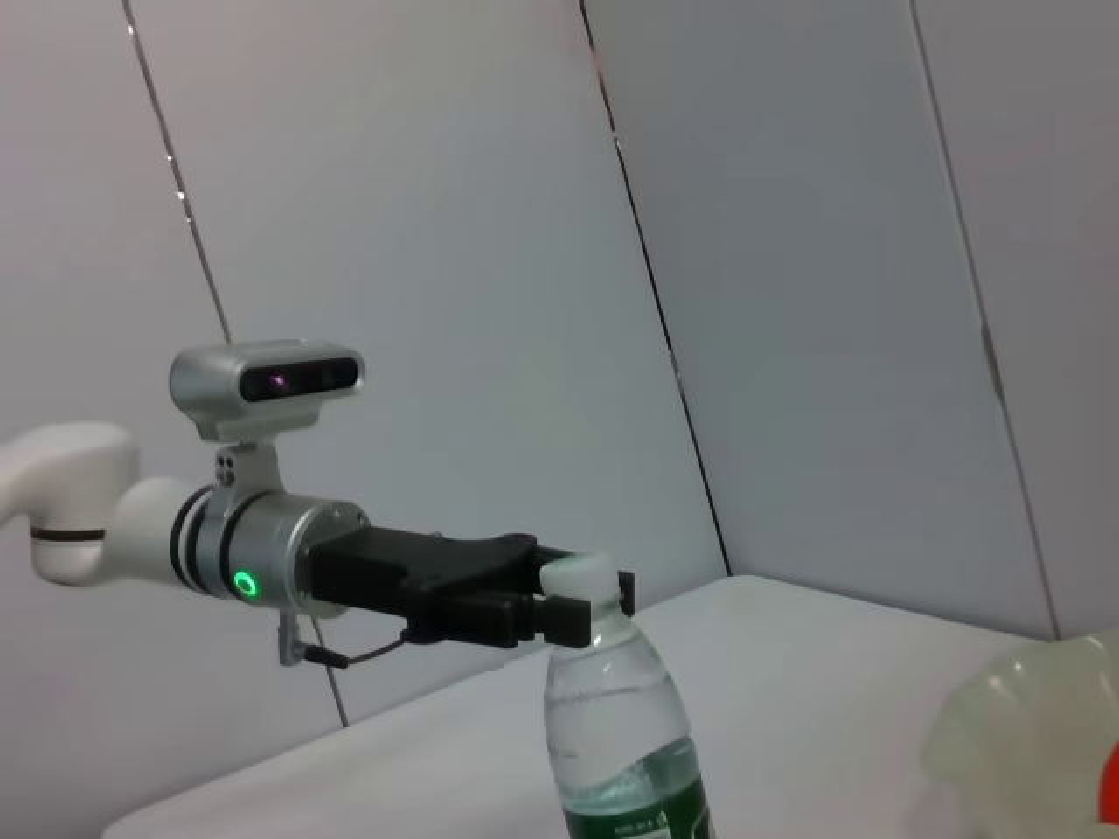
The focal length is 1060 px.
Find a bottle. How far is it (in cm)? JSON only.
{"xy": [616, 721], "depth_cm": 42.6}
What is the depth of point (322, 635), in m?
0.908
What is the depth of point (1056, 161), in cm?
59.4
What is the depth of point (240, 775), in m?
0.863
